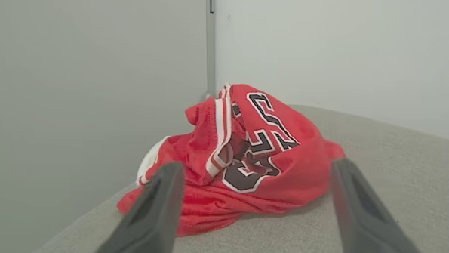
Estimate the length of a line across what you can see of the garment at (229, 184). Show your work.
Physical size ≈ 13.9 cm
Edges: (202, 232), (278, 100)
Apparent size = √((278 - 202)² + (232 - 100)²) = 152 px
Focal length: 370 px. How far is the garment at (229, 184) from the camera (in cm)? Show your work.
Distance from the camera = focal length · physical size / apparent size = 370 · 13.9 / 152 = 33.8 cm
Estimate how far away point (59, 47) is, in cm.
56.9
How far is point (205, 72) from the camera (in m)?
0.871
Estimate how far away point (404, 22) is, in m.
0.663
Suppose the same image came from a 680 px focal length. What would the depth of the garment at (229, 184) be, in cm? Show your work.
Distance from the camera = focal length · physical size / apparent size = 680 · 13.9 / 152 = 62.2 cm
